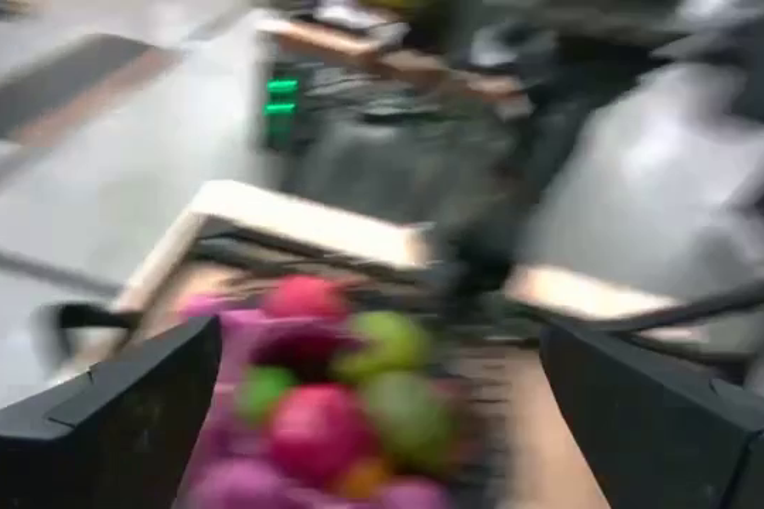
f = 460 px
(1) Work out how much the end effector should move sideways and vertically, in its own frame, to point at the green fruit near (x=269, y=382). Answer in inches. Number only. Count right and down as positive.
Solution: [-3.1, 7.1]
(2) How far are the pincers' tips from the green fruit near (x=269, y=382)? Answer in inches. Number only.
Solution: 12.1
